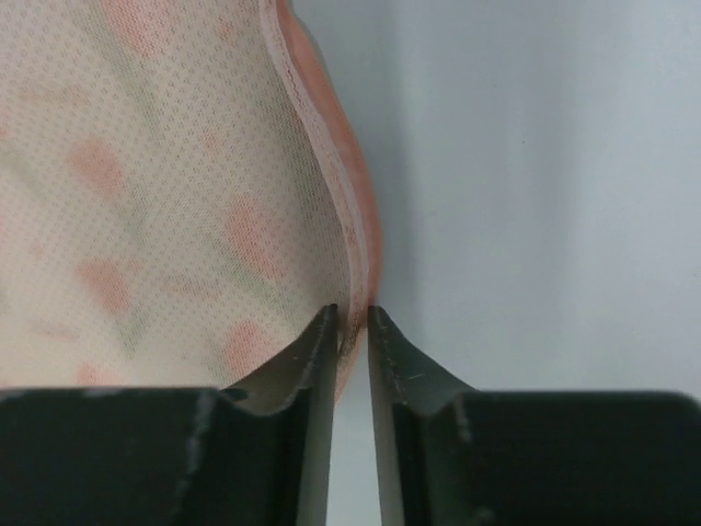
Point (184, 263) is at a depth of 152 millimetres.
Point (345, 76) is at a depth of 124 millimetres.
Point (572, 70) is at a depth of 115 millimetres.
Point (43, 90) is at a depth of 135 millimetres.
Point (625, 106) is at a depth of 116 millimetres.
